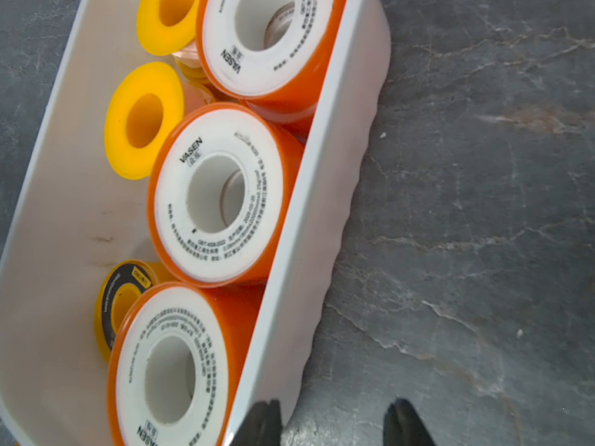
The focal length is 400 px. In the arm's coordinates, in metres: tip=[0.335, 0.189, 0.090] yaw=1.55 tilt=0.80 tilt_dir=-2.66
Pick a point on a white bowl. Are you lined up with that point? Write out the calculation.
White bowl: at (77, 229)
Going straight down, the gripper lands at: (417, 363)
Offset right in the image ≈ -0.183 m
Offset up in the image ≈ 0.057 m
Image right, in the arm's axes = (cos(yaw), sin(yaw)) = (cos(1.55), sin(1.55)) = (0.021, 1.000)
Image up, in the arm's axes = (-sin(yaw), cos(yaw)) = (-1.000, 0.021)
Move = offset right × image right + offset up × image up = -0.183 × (0.021, 1.000) + 0.057 × (-1.000, 0.021) = (-0.061, -0.182) m
Goal = tip + move = (0.335, 0.189) + (-0.061, -0.182) = (0.274, 0.007) m
Length of the move = √((-0.061)² + (-0.182)²) = 0.192 m
Lined up (within 0.02 m)? 0.192 ≥ 0.02, so no
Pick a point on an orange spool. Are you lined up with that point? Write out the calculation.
Orange spool: at (179, 356)
Going straight down, the gripper lands at: (417, 363)
Offset right in the image ≈ -0.091 m
Offset up in the image ≈ 0.002 m
Image right, in the arm's axes = (cos(yaw), sin(yaw)) = (cos(1.55), sin(1.55)) = (0.021, 1.000)
Image up, in the arm's axes = (-sin(yaw), cos(yaw)) = (-1.000, 0.021)
Move = offset right × image right + offset up × image up = -0.091 × (0.021, 1.000) + 0.002 × (-1.000, 0.021) = (-0.004, -0.091) m
Goal = tip + move = (0.335, 0.189) + (-0.004, -0.091) = (0.331, 0.098) m
Length of the move = √((-0.004)² + (-0.091)²) = 0.091 m
Lined up (within 0.02 m)? 0.091 ≥ 0.02, so no
